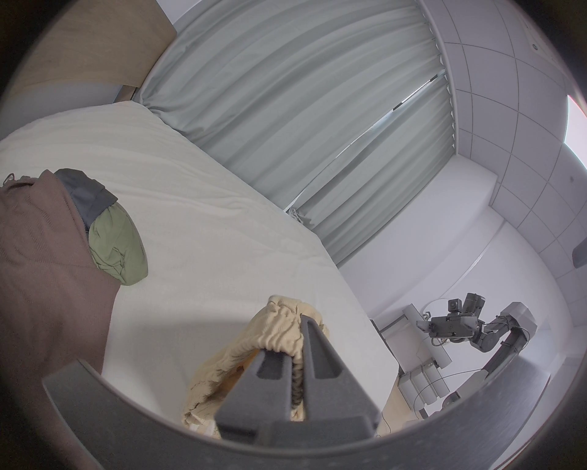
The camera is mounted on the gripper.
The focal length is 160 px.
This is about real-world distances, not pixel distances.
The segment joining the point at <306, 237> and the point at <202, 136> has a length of 107.6 centimeters.
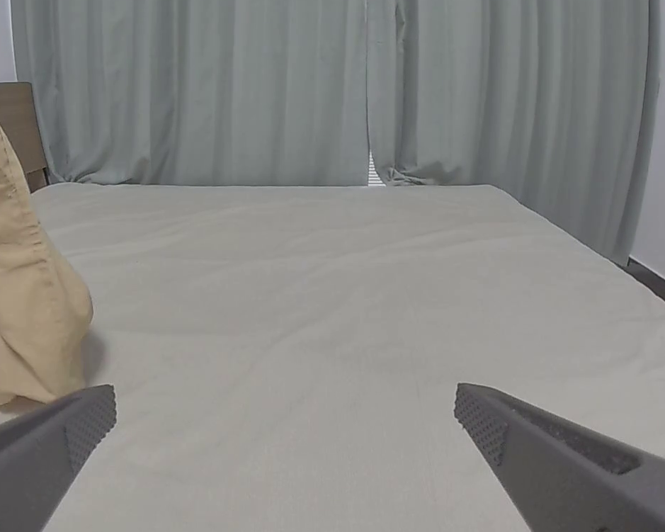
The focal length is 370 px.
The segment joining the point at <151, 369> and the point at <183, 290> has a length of 21.8 centimeters.
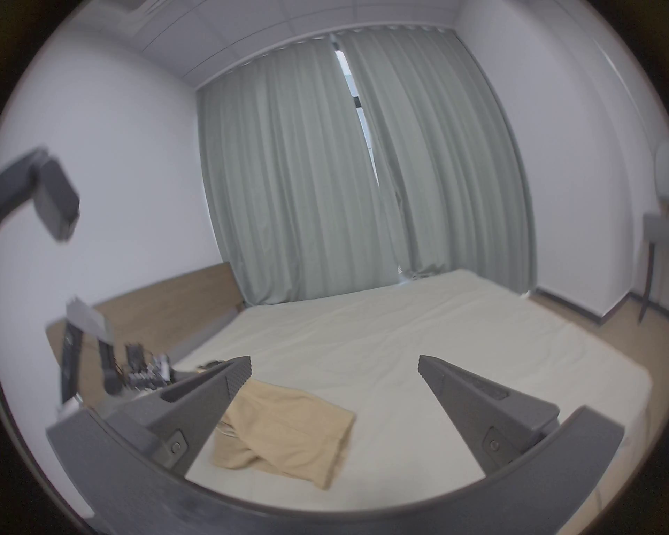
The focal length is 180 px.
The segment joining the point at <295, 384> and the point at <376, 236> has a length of 111.3 centimeters.
